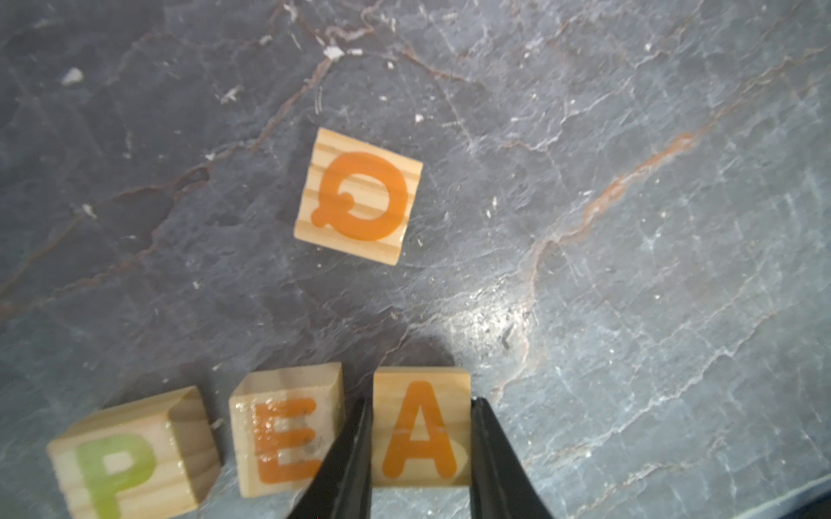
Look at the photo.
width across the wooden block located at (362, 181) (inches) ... 1.1
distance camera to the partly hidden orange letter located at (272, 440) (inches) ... 3.3
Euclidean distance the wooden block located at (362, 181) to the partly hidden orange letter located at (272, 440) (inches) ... 3.0
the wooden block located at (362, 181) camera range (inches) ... 3.2
